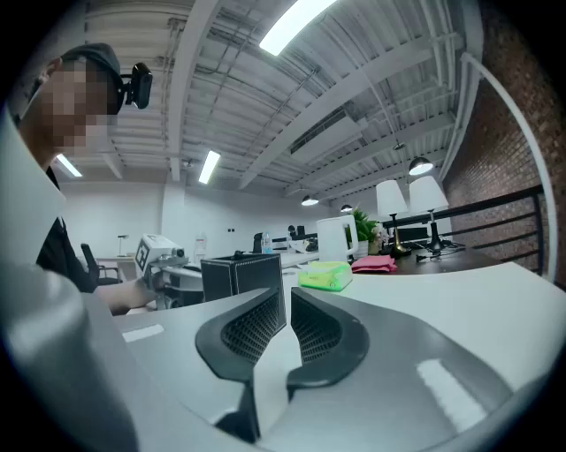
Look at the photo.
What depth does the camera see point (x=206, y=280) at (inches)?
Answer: Approximately 6.6 in.
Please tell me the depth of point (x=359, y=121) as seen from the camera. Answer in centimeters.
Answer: Approximately 181.0 cm.
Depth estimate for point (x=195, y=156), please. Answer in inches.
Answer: Approximately 106.2 in.
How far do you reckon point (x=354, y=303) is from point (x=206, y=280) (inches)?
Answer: Approximately 7.3 in.
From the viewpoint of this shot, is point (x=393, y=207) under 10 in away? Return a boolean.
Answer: False
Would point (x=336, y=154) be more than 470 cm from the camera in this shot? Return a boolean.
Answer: False
